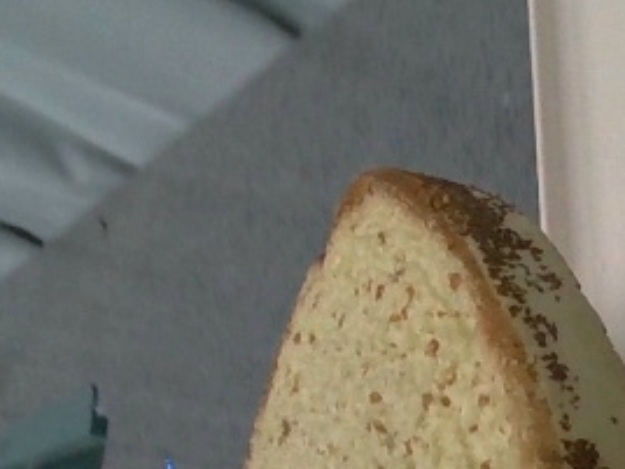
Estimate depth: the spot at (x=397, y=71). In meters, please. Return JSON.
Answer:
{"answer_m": 0.436}
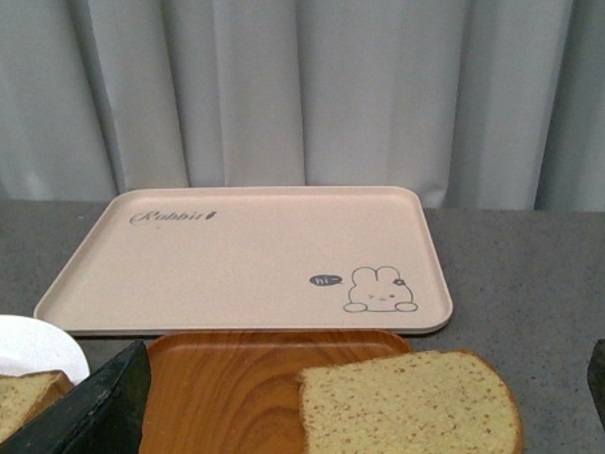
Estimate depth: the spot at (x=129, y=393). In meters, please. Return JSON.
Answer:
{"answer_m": 0.089}
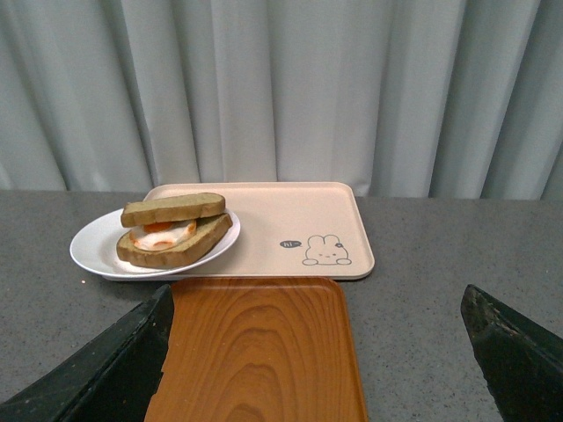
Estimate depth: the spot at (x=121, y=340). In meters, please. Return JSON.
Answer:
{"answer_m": 0.075}
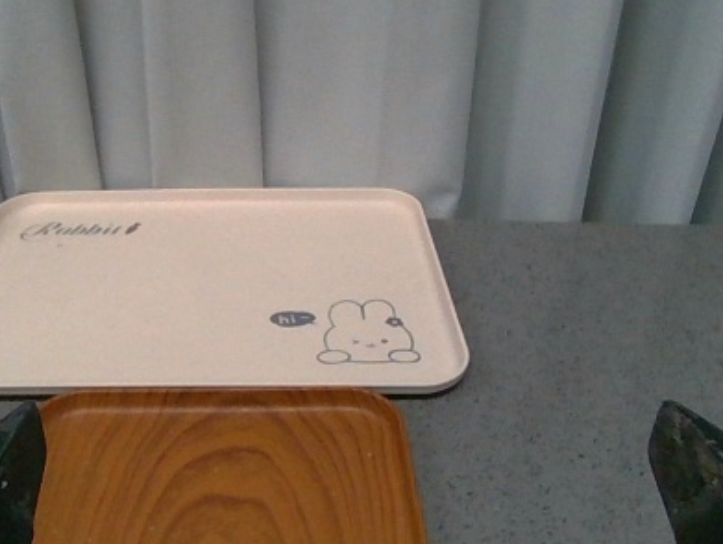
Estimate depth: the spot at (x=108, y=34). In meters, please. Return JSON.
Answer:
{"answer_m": 0.579}
